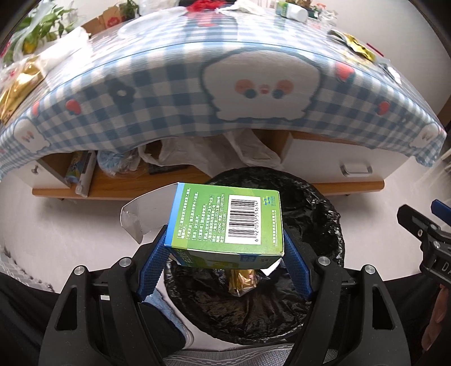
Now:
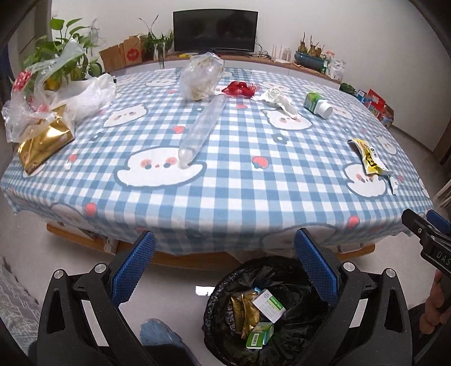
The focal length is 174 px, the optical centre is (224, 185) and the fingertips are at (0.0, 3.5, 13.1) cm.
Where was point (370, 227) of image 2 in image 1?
[375, 97]
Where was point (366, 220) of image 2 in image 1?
[365, 77]
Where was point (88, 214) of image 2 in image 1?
[35, 111]
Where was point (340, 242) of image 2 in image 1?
[337, 126]
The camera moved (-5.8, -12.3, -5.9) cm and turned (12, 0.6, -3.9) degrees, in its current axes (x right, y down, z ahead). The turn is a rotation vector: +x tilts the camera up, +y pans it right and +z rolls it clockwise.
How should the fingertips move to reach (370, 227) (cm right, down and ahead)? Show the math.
In image 1: (375, 97)
Lens distortion: too large to triangulate
Depth by eye ≈ 18.8 cm
Right of the camera ≈ 22.2 cm
Down from the camera ≈ 6.5 cm
From the fingertips = (right, down, depth) − fingertips = (22.2, 6.5, 18.8) − (0.0, 3.5, 13.1) = (22.2, 3.0, 5.7) cm
Is that point where the fingertips would close? no
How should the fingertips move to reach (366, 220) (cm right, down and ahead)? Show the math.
In image 1: (365, 77)
Lens distortion: too large to triangulate
Depth by eye ≈ 18.1 cm
Right of the camera ≈ 20.2 cm
Down from the camera ≈ 5.1 cm
From the fingertips = (right, down, depth) − fingertips = (20.2, 5.1, 18.1) − (0.0, 3.5, 13.1) = (20.2, 1.6, 5.0) cm
Is that point where the fingertips would close? no
